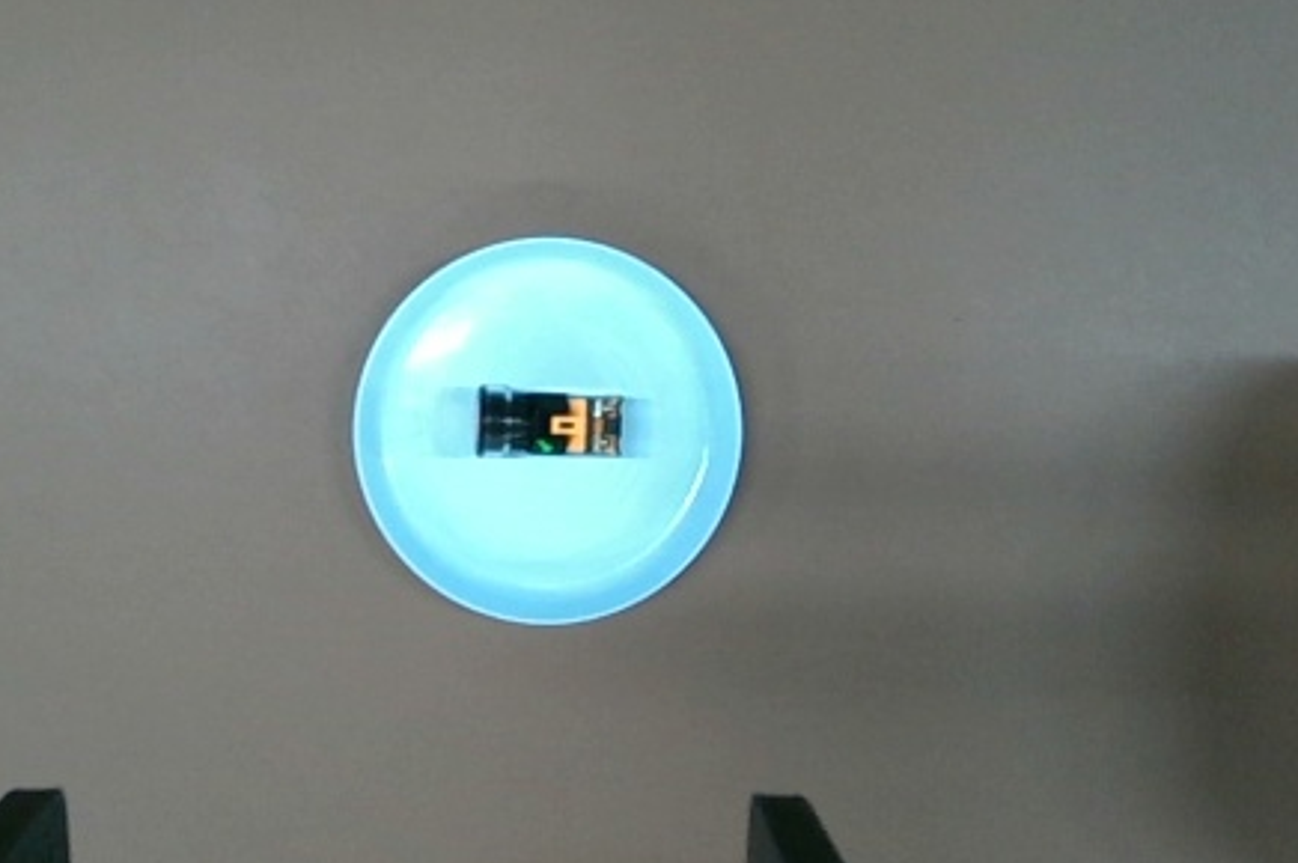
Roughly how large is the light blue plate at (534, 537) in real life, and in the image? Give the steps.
Real span ~ 18.6 cm
Edges: (547, 239), (547, 623)
Apparent span = 623 - 239 = 384 px
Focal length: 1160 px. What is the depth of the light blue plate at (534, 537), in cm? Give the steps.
Distance from the camera = focal length * real span / apparent span = 1160 * 18.6 / 384 = 56.2 cm
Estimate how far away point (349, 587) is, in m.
0.58
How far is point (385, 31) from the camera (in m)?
0.57
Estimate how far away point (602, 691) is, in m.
0.57
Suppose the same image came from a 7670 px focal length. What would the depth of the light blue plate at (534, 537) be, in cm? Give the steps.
Distance from the camera = focal length * real span / apparent span = 7670 * 18.6 / 384 = 371.5 cm
